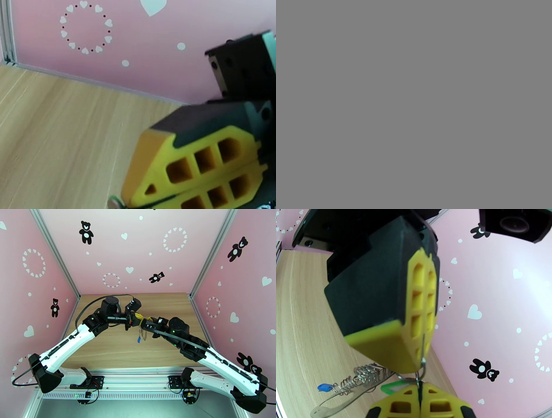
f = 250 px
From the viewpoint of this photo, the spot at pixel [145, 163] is 103 millimetres away.
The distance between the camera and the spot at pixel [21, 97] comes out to 619 millimetres.
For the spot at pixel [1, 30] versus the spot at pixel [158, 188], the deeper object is the spot at pixel [1, 30].
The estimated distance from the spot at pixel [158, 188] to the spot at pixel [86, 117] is 518 millimetres.
